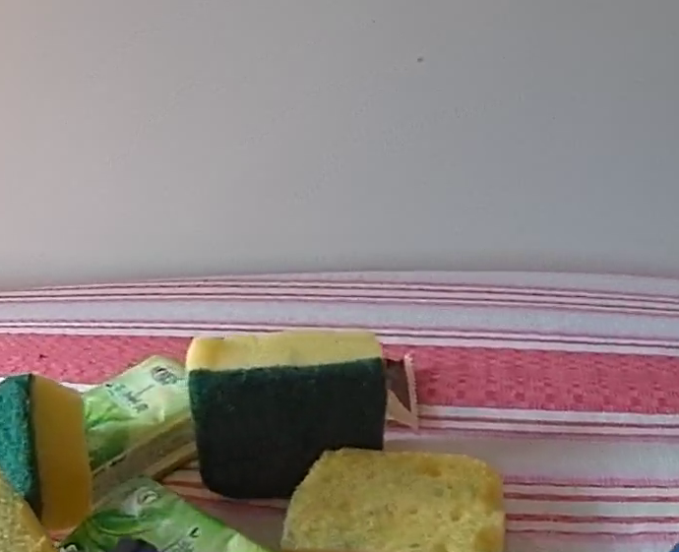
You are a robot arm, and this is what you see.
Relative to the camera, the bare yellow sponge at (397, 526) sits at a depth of 17.0 centimeters.
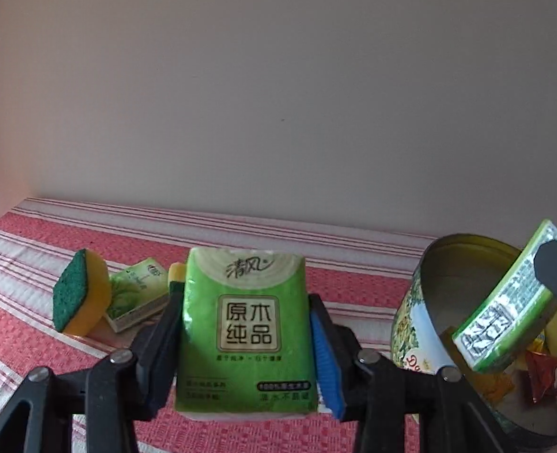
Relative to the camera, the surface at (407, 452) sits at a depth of 14.9 centimeters.
